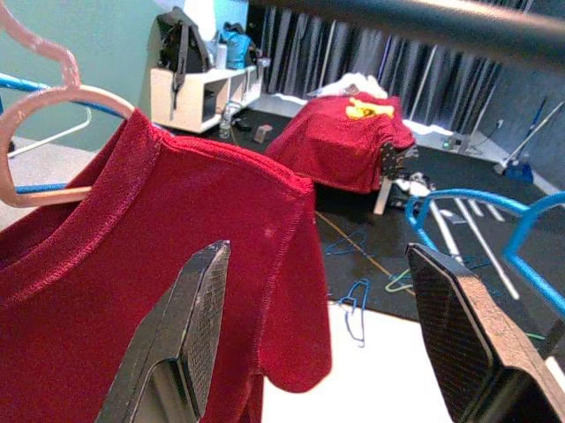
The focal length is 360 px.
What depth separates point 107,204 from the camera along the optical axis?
164 mm

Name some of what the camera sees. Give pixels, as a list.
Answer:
- red shirt [177, 263]

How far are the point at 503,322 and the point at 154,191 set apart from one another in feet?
0.492

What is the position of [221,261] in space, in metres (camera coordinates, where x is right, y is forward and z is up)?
(-0.017, 0.098, -0.015)

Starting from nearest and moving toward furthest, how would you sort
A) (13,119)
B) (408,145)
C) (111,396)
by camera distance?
(111,396), (13,119), (408,145)

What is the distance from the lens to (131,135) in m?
0.161

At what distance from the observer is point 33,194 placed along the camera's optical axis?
15.1cm

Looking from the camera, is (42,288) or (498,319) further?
(42,288)

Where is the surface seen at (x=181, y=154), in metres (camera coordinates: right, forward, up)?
(-0.049, 0.171, 0.025)

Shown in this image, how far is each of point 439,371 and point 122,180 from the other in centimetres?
14.6

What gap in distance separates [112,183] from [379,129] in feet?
3.971

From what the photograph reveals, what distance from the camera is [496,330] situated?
2.70 inches

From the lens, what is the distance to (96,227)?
0.164m

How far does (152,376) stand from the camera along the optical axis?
0.209 feet

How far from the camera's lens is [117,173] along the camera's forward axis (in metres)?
0.162

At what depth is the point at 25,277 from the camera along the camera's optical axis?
0.160 m

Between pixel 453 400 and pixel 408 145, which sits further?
pixel 408 145

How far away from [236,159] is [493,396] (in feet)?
0.467
